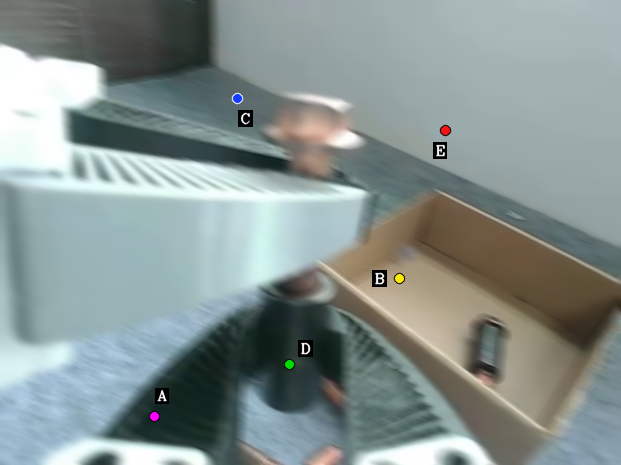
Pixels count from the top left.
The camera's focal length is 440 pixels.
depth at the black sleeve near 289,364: 0.110 meters
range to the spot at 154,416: 0.080 meters
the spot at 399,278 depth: 0.344 meters
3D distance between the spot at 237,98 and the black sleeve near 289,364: 0.638 meters
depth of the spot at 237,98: 0.687 meters
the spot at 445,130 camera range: 0.499 meters
